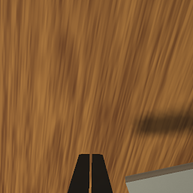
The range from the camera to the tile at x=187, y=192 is 14.7 cm.
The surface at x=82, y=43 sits 10.8 cm from the camera.
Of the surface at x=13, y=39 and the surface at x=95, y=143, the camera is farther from the surface at x=95, y=143.
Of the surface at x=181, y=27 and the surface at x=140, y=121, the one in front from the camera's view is the surface at x=181, y=27.
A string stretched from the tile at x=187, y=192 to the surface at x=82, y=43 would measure 10.2 cm.
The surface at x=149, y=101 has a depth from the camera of 12.3 cm.
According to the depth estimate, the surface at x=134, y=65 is 11.4 cm from the camera.
